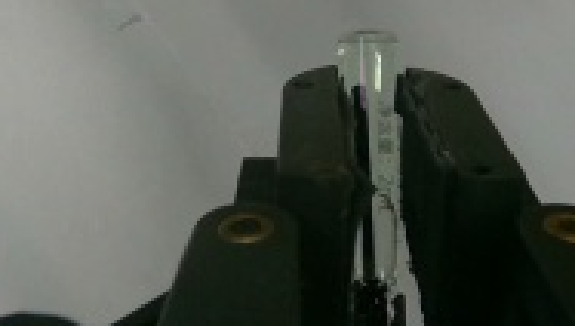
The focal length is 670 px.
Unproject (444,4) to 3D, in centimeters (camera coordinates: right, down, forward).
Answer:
(4.0, -4.1, 16.7)

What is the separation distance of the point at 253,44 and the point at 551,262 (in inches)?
4.16

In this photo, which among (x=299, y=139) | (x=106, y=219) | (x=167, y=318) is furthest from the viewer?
(x=106, y=219)

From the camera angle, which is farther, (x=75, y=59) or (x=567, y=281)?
(x=75, y=59)

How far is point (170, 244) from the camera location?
0.154 metres

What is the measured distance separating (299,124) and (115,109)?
0.251 ft

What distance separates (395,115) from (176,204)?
7.2 centimetres

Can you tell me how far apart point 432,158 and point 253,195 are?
0.024m

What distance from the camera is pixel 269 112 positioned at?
15.9 centimetres

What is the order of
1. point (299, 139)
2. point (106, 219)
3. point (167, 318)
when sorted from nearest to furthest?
1. point (167, 318)
2. point (299, 139)
3. point (106, 219)

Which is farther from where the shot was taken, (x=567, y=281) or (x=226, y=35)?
(x=226, y=35)

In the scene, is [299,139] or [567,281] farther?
[299,139]

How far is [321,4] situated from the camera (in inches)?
6.41

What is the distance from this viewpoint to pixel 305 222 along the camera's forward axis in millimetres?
80

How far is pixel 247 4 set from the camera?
0.160m

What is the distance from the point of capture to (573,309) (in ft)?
0.201

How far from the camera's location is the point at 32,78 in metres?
0.152

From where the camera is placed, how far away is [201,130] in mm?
157

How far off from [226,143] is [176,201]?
17mm

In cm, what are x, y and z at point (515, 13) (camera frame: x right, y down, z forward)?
(6.0, -3.9, 16.9)

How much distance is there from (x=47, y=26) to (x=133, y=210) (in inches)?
1.85

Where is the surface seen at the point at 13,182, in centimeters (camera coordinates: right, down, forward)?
(-6.0, 0.4, 15.1)

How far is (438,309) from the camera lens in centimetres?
8.3
